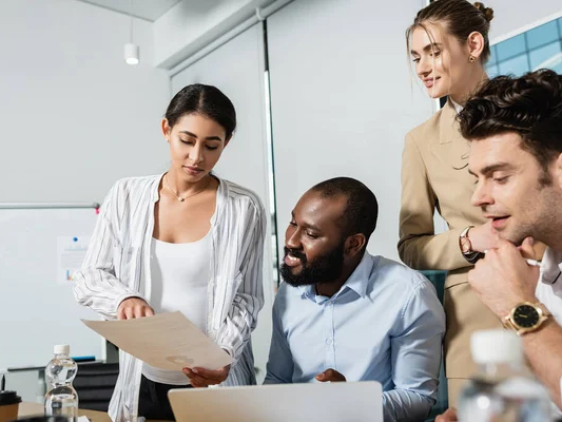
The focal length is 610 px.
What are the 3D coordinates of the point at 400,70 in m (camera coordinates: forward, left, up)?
(3.04, -0.59, 0.70)

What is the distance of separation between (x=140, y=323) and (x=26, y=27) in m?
3.76

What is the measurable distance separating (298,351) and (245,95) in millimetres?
2751

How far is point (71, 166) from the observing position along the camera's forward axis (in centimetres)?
438

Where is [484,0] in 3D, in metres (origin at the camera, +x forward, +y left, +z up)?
(2.58, -0.86, 0.89)

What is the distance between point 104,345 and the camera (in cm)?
411

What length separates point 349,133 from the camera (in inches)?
131

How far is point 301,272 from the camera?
1769 millimetres

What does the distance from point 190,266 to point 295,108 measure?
2142 millimetres

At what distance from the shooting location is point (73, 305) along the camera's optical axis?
4.14 meters

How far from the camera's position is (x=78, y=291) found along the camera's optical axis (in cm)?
172

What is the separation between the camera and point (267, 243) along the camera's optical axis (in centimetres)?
392

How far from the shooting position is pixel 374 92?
3179 millimetres

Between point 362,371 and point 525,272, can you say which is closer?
point 525,272

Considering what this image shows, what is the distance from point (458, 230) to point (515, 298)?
1.70 ft

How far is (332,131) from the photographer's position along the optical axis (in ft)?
11.3

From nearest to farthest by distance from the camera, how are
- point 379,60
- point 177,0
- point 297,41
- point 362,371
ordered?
point 362,371 < point 379,60 < point 297,41 < point 177,0

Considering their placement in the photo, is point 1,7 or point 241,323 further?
point 1,7

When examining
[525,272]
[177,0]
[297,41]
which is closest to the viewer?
[525,272]

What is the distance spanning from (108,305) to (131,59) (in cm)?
286

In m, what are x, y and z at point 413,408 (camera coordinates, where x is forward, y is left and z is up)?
(1.46, -0.32, -0.47)

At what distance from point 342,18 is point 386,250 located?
135 centimetres

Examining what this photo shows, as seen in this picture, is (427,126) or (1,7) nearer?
(427,126)
